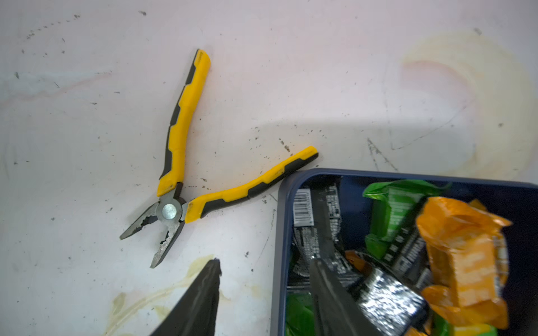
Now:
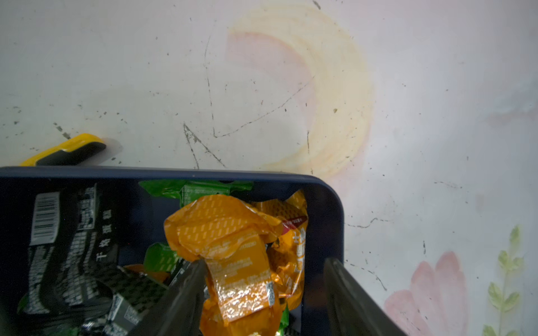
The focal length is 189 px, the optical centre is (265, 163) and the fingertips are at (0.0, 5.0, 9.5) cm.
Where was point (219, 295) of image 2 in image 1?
[460, 281]
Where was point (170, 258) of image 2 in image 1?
[382, 248]
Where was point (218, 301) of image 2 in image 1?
[458, 286]
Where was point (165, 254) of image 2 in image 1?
[377, 244]
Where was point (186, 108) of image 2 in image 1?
[369, 126]
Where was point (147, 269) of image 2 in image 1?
[374, 254]
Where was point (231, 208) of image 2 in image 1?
[461, 209]
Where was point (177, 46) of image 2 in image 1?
[361, 77]
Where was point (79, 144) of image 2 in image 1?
[310, 154]
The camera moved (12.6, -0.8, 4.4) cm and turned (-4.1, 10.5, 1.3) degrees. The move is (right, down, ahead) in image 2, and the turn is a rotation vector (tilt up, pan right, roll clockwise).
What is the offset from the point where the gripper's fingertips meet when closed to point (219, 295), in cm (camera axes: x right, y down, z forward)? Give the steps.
Match in image 1: (460, 281)
Lens distortion: small
Without the rotation = (460, 281) rotated by (4.1, -10.5, -1.3) degrees = (396, 245)
Shift in x = 396 - 219 = 177 px
Pixels from centre = 396 - 265 = 131 px
Depth = (focal length · move right - pixels from centre · move ahead) / shift = (189 · 12.6 - 131 · 4.4) / 177 = (2381.4 - 576.4) / 177 = 1805 / 177 = 10.2 cm
Right of the camera ≈ -2.5 cm
Down from the camera ≈ 6.7 cm
Offset = (right, down, depth) - fingertips = (-2.5, 6.7, 10.2) - (0.0, 5.0, 9.5) = (-2.5, 1.7, 0.7) cm
Would closing now pinch that exact spot? maybe
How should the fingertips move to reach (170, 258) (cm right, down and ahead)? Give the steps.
Match in image 1: (382, 248)
Lens distortion: small
Without the rotation = (382, 248) rotated by (4.1, -10.5, -1.3) degrees = (338, 224)
Shift in x = 338 - 170 = 168 px
Pixels from centre = 338 - 265 = 73 px
Depth = (focal length · move right - pixels from centre · move ahead) / shift = (189 · 12.6 - 73 · 4.4) / 168 = (2381.4 - 321.2) / 168 = 2060.2 / 168 = 12.3 cm
Right of the camera ≈ -6.2 cm
Down from the camera ≈ 5.8 cm
Offset = (right, down, depth) - fingertips = (-6.2, 5.8, 12.3) - (0.0, 5.0, 9.5) = (-6.2, 0.8, 2.8) cm
Would closing now pinch that exact spot? no
